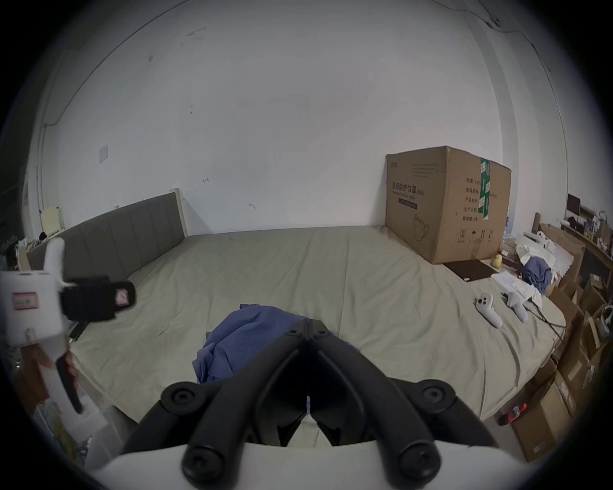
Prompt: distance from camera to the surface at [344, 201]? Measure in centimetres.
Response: 117.6

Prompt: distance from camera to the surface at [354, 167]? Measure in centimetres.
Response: 108.9

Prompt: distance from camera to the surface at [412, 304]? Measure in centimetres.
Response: 45.3

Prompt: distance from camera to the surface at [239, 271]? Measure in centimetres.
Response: 68.4

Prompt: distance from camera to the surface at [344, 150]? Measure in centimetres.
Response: 104.5

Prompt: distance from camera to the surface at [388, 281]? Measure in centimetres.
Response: 57.1

